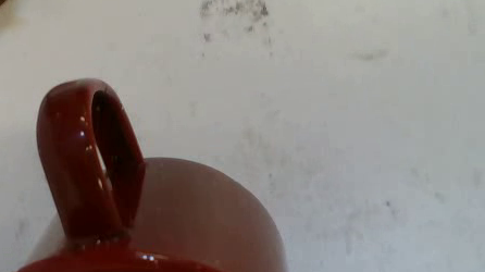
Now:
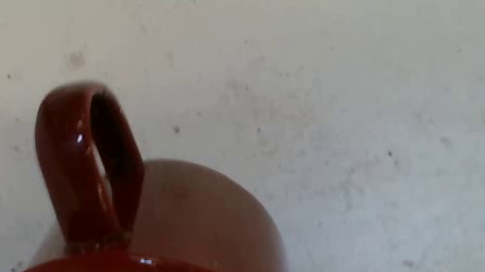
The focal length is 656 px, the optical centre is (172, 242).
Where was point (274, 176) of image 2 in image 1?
[282, 218]
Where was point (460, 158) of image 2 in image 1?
[451, 212]
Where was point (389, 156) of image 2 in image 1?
[387, 206]
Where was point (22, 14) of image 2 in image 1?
[60, 59]
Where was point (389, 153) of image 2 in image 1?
[387, 204]
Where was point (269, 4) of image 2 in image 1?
[284, 65]
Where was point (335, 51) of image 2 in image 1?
[342, 110]
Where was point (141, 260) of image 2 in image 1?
moved
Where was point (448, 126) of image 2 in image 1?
[441, 183]
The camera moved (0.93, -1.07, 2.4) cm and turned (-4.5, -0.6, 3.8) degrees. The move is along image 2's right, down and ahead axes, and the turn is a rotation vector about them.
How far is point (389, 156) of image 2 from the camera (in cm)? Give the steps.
Same point in image 1: (387, 206)
Lens distortion: small
Corrected for the turn = (387, 206) rotated by (4.5, 0.6, -3.8) degrees = (392, 139)
Shift in y = 139 − 156 = -17 px
Pixels from centre = 139 − 242 = -103 px
Depth = (focal length × move down − pixels from centre × move ahead) / shift = (656 × (-1.07) − (-103) × 2.4) / (-17) = (-701.92 − (-247.2)) / (-17) = -454.72 / (-17) = 26.7 cm
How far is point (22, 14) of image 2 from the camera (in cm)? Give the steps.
Same point in image 1: (60, 59)
Lens distortion: small
Corrected for the turn = (60, 59) rotated by (4.5, 0.6, -3.8) degrees = (50, 10)
Shift in x = 50 − 22 = 28 px
Pixels from centre = 50 − 172 = -122 px
Depth = (focal length × move right − pixels from centre × move ahead) / shift = (656 × 0.93 − (-122) × 2.4) / 28 = (610.08 − (-292.8)) / 28 = 902.88 / 28 = 32.2 cm
